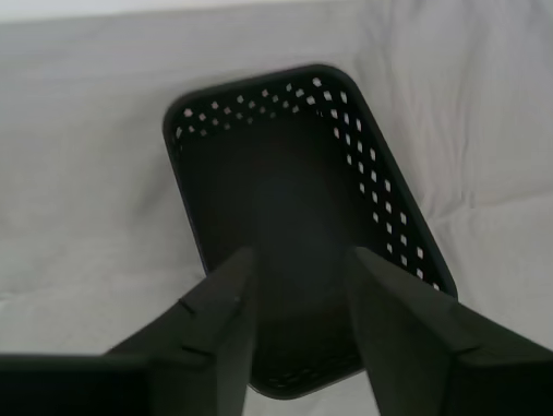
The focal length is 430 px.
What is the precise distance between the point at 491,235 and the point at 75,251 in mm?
302

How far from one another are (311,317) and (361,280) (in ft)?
0.669

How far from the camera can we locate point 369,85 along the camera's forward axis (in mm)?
364

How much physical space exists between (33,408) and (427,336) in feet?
0.173

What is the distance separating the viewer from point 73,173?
29.6cm

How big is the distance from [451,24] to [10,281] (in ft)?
1.385

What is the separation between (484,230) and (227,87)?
0.222 meters

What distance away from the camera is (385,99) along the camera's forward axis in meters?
0.361

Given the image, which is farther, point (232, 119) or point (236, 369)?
point (232, 119)

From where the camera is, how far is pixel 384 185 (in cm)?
29.0

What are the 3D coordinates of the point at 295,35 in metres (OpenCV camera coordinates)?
(0.016, -0.151, 0.371)

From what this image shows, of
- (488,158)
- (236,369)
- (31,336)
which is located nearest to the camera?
(236,369)

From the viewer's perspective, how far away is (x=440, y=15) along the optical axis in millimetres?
406

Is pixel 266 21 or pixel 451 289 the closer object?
pixel 451 289

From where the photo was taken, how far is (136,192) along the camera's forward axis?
29.6cm

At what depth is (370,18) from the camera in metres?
0.391

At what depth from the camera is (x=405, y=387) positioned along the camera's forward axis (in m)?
0.074

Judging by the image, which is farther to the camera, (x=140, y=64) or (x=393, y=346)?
(x=140, y=64)

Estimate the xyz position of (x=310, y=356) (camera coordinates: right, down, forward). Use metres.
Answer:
(0.022, 0.095, 0.280)

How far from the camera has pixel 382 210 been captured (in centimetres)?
30.1

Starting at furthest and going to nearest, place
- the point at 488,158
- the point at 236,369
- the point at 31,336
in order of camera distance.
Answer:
the point at 488,158, the point at 31,336, the point at 236,369

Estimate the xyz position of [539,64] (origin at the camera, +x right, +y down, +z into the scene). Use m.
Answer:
(0.246, -0.134, 0.403)

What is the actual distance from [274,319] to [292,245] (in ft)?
0.172
